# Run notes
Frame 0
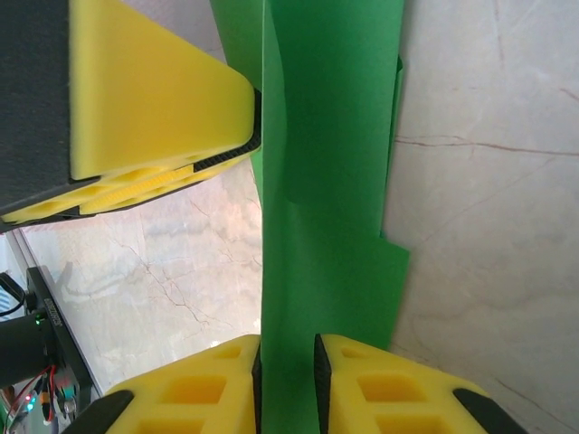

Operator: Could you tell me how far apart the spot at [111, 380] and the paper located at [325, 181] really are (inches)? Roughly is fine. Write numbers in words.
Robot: Ten inches
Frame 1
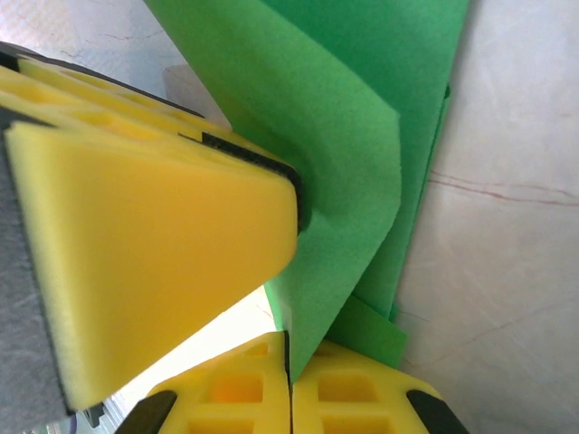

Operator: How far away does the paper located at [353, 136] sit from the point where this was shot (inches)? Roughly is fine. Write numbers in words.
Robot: Two inches
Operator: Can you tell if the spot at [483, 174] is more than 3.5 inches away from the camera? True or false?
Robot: False
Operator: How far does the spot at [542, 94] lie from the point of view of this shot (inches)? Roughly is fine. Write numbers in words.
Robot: Two inches
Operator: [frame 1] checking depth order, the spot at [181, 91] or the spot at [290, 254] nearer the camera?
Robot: The spot at [290, 254]
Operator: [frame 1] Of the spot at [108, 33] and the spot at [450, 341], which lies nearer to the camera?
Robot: The spot at [450, 341]
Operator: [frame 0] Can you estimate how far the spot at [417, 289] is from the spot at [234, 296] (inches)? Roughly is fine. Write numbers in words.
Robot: Three inches
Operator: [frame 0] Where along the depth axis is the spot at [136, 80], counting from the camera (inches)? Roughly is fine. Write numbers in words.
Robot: Three inches
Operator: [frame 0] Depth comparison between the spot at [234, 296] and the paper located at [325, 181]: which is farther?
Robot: The spot at [234, 296]
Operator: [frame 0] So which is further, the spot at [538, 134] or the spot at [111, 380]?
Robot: The spot at [111, 380]
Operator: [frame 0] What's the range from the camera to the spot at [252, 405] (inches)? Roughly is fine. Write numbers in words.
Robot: Three inches
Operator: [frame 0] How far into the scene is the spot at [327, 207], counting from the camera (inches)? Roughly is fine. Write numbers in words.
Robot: Four inches
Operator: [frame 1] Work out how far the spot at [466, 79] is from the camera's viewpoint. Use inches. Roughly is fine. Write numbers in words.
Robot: Two inches
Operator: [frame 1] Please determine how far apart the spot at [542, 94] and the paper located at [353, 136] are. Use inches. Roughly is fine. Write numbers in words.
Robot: One inch
